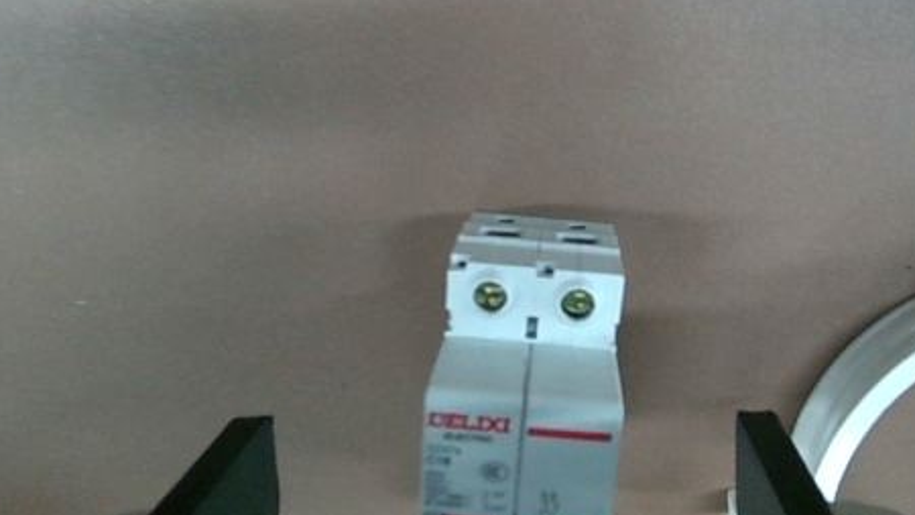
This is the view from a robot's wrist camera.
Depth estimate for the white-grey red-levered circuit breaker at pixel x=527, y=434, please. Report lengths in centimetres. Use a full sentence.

In this image, the depth of the white-grey red-levered circuit breaker at pixel x=527, y=434 is roughly 14.4 cm.

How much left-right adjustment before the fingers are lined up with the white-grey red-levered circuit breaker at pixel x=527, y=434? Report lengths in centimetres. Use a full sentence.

In the left-right direction, the white-grey red-levered circuit breaker at pixel x=527, y=434 is displaced from the claw by 0.5 cm right.

